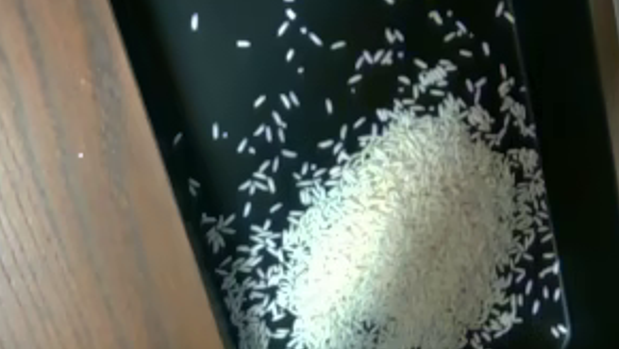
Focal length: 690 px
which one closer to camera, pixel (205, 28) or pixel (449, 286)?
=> Pixel (205, 28) sits closer.
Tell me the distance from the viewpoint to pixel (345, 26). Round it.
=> 12 in from the camera.
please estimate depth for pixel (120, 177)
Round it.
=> Its depth is about 11 in.
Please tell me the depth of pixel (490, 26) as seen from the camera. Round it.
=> Around 13 in.
